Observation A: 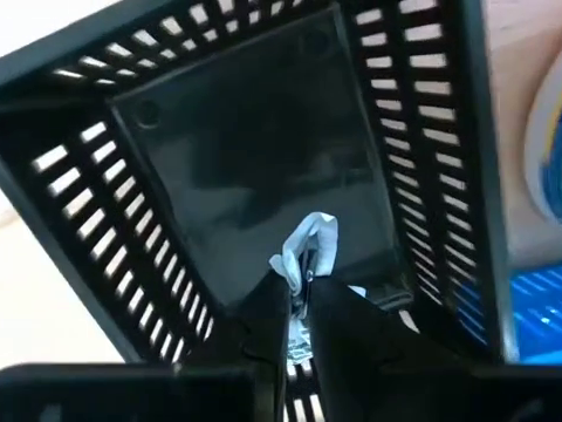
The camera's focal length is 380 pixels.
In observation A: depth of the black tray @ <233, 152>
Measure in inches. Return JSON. {"answer_in": 5.5}
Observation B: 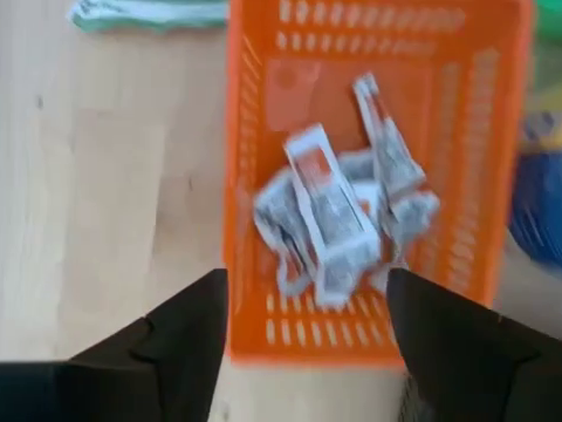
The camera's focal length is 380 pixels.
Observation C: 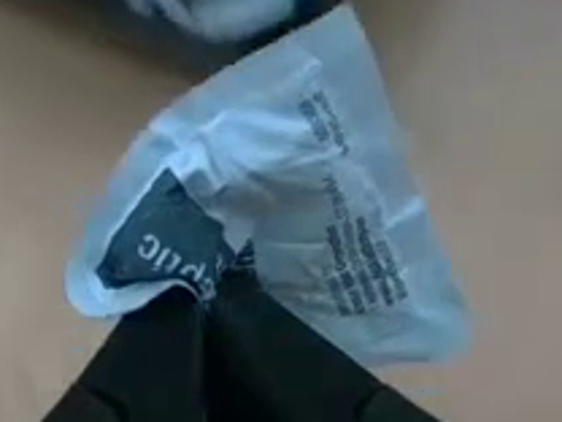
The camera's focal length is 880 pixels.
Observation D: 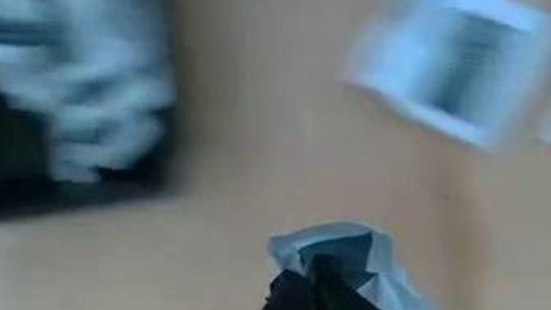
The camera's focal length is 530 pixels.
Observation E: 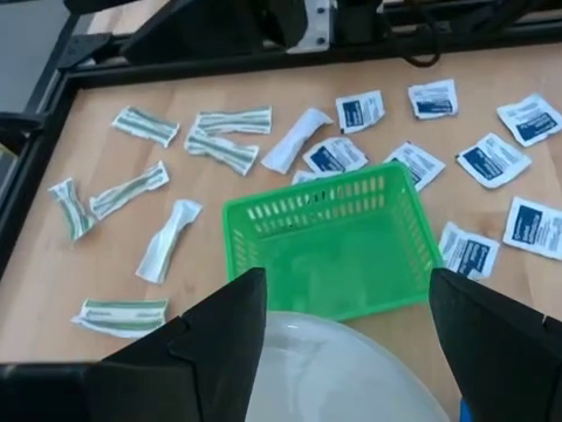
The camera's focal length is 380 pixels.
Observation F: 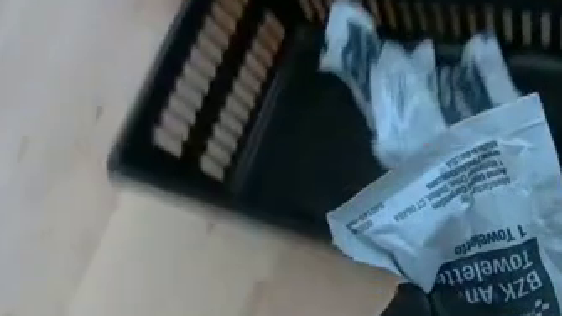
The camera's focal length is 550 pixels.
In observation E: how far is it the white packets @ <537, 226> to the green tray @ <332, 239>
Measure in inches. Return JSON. {"answer_in": 6.8}
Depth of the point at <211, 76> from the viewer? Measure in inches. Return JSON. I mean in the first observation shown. {"answer_in": 5.0}
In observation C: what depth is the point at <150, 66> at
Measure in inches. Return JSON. {"answer_in": 8.6}
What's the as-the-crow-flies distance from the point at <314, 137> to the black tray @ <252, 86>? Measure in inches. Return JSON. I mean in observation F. {"answer_in": 1.4}
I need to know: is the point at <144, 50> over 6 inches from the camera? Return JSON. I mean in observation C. {"answer": true}
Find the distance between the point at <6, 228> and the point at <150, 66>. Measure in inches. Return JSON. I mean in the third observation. {"answer_in": 2.1}
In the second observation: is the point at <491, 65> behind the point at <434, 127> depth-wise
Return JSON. {"answer": false}
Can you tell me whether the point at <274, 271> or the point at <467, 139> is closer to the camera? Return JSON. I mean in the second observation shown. {"answer": "point at <467, 139>"}
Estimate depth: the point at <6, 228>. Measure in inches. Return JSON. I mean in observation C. {"answer_in": 8.1}
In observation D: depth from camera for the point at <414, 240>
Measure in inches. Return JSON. {"answer_in": 8.0}
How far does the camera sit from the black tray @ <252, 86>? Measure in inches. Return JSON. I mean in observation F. {"answer_in": 9.5}
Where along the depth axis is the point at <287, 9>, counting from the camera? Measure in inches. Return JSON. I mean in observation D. {"answer_in": 8.3}
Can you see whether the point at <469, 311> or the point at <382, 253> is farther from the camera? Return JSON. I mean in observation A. {"answer": "point at <382, 253>"}
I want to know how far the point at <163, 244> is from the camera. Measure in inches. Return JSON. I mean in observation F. {"answer_in": 9.8}
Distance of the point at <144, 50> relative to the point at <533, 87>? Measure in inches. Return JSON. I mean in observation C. {"answer_in": 3.6}
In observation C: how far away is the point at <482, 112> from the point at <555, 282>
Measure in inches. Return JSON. {"answer_in": 1.6}
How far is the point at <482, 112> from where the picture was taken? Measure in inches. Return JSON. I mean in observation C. {"answer_in": 8.2}
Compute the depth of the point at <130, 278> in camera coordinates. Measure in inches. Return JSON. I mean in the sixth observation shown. {"answer_in": 9.8}
